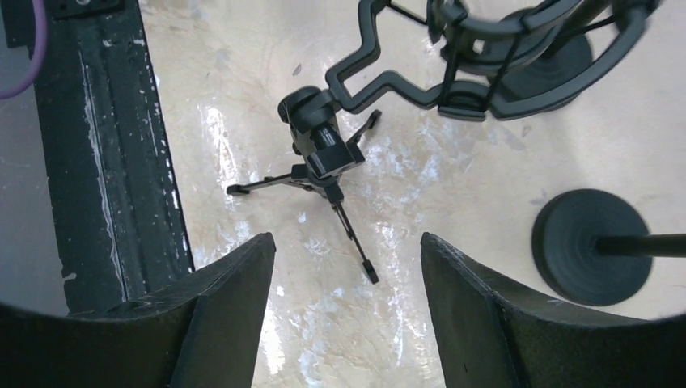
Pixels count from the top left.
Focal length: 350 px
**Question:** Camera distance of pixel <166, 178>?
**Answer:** 33.4 cm

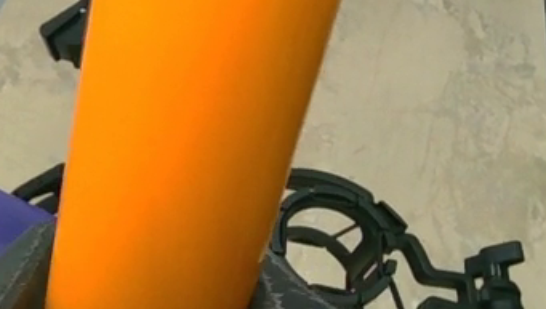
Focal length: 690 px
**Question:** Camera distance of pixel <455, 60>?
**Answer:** 80.9 cm

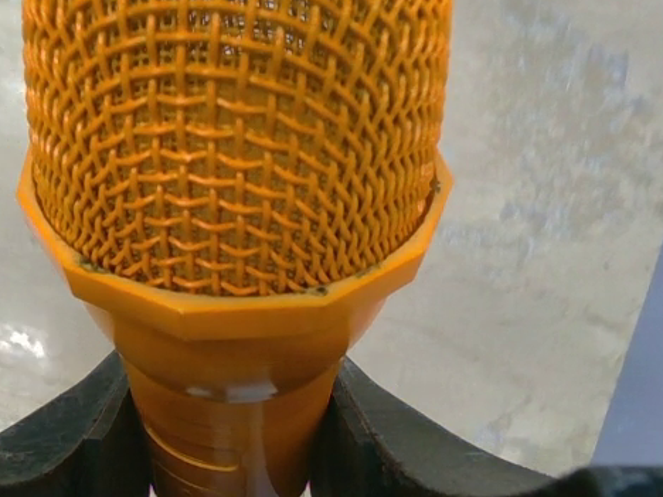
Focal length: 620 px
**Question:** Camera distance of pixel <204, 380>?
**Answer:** 7.4 cm

